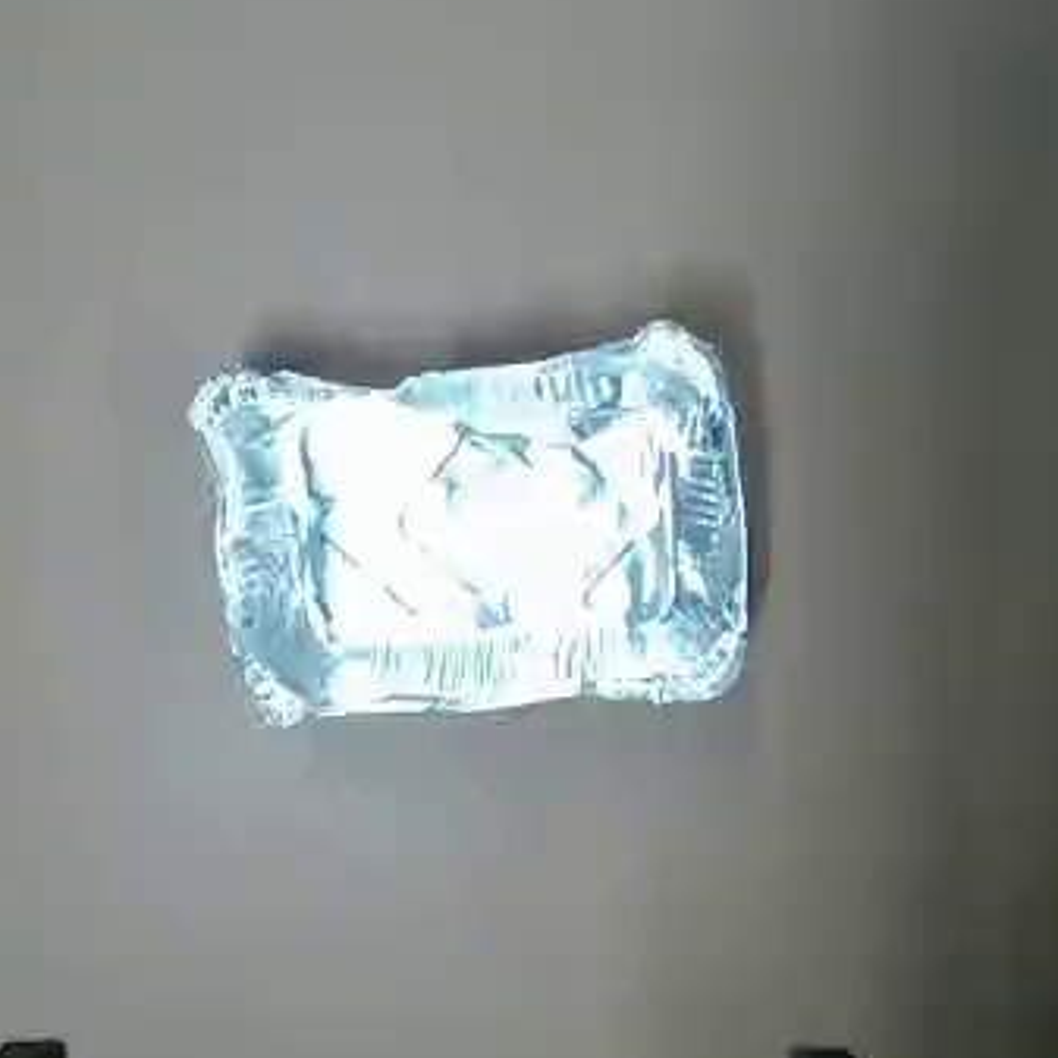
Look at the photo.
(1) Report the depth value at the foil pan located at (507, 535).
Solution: around 0.546m
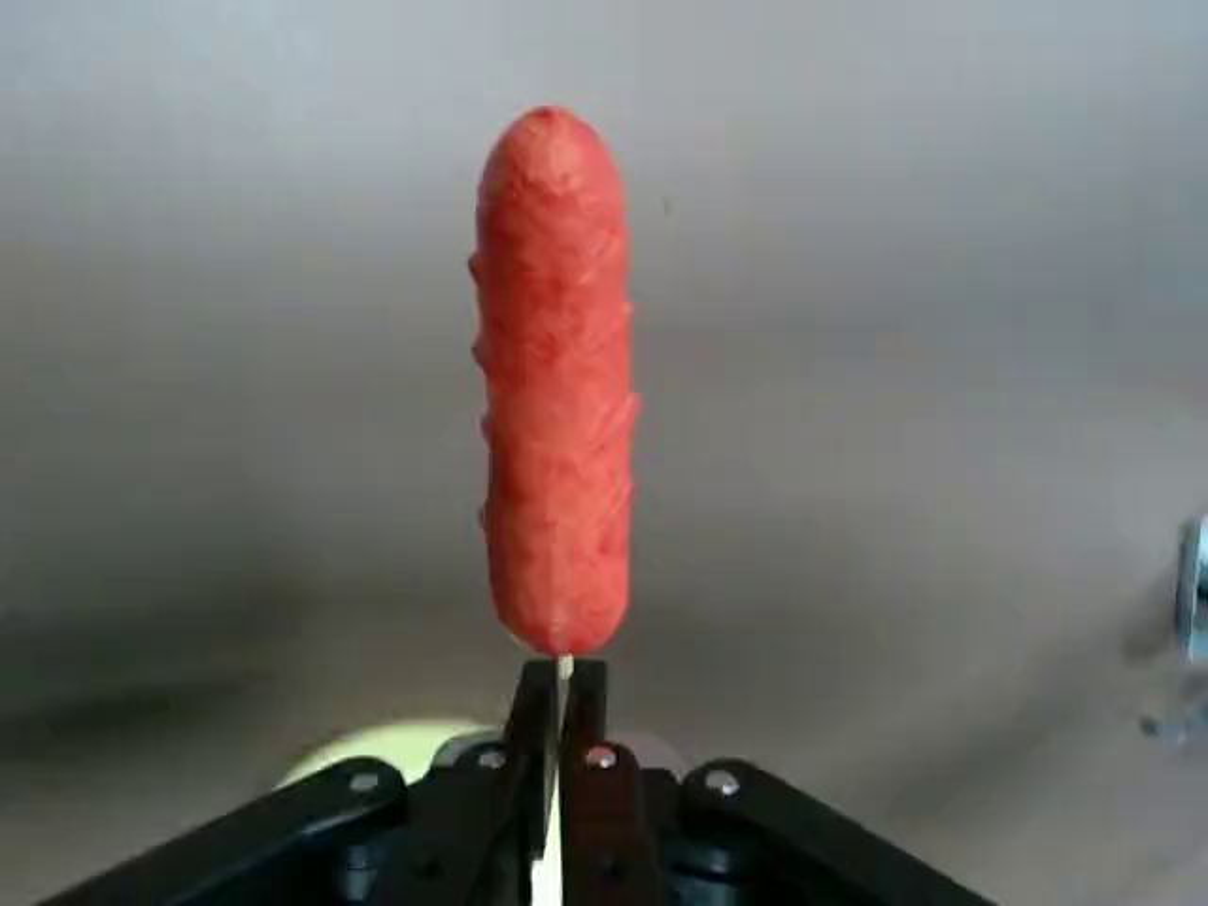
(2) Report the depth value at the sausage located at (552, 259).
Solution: around 0.120m
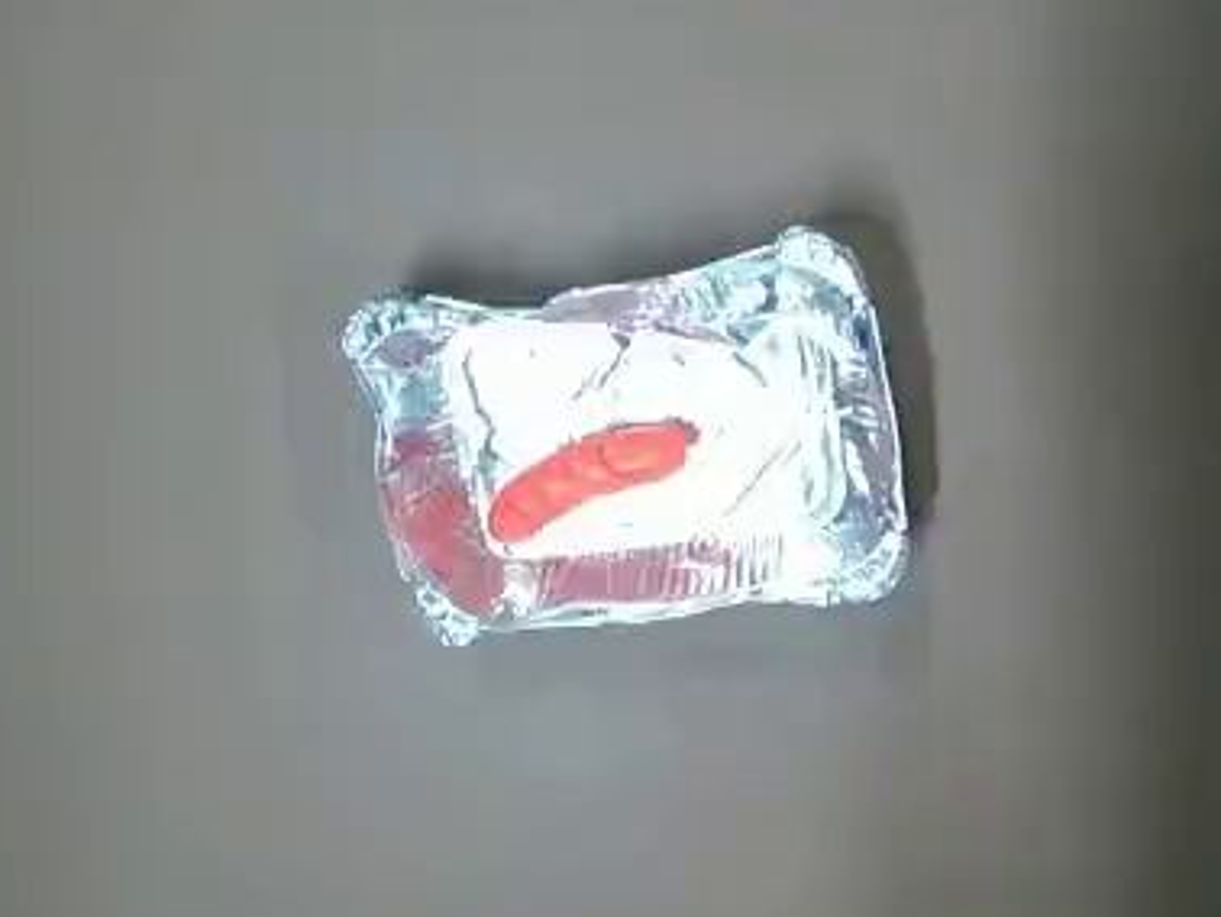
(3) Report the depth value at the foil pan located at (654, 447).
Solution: around 0.561m
